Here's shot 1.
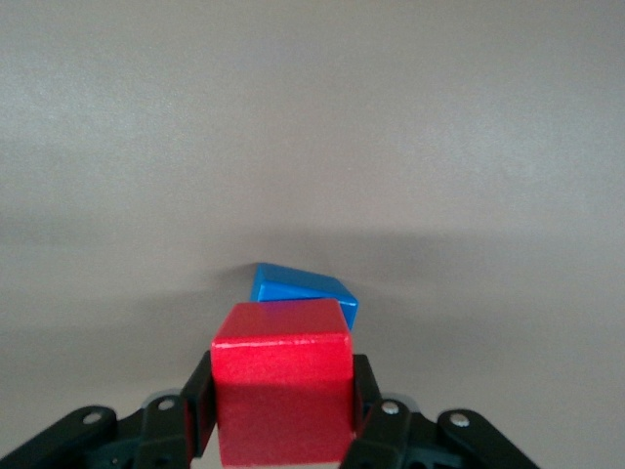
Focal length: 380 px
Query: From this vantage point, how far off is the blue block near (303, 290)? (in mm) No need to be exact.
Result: around 189 mm
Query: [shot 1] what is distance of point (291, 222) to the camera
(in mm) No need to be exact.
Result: around 224 mm
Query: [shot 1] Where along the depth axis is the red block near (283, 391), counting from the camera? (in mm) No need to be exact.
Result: around 137 mm
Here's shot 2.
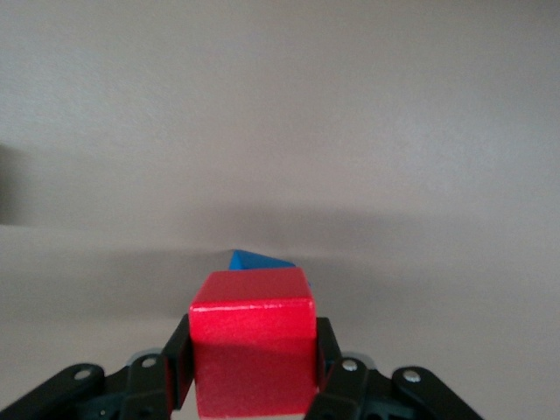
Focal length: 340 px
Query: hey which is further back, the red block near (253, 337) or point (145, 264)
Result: point (145, 264)
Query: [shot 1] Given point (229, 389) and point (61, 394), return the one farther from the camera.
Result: point (61, 394)
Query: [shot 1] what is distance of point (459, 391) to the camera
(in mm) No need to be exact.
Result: around 256 mm
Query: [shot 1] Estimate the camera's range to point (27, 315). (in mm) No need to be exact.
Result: around 206 mm
